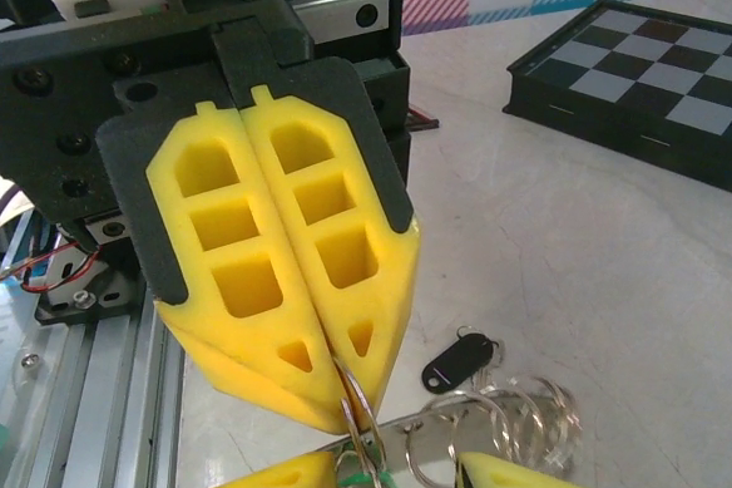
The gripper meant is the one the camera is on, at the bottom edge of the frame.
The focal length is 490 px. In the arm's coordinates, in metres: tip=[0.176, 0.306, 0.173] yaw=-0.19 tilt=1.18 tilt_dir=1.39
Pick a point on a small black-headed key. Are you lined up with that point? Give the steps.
Small black-headed key: pixel (455, 361)
Spot straight below the gripper: below the picture
Offset right in the picture ≈ 0.032 m
Offset up in the picture ≈ 0.126 m
Picture right, in the arm's axes = (cos(yaw), sin(yaw)) = (cos(-0.19), sin(-0.19)) = (0.982, -0.189)
Picture up, in the arm's axes = (-sin(yaw), cos(yaw)) = (0.189, 0.982)
Move = offset right × picture right + offset up × picture up = 0.032 × (0.982, -0.189) + 0.126 × (0.189, 0.982) = (0.055, 0.118) m
Goal = tip + move = (0.176, 0.306) + (0.055, 0.118) = (0.231, 0.424) m
Distance to move = √(0.055² + 0.118²) = 0.130 m
Lined up (within 0.02 m)? 0.130 ≥ 0.02, so no
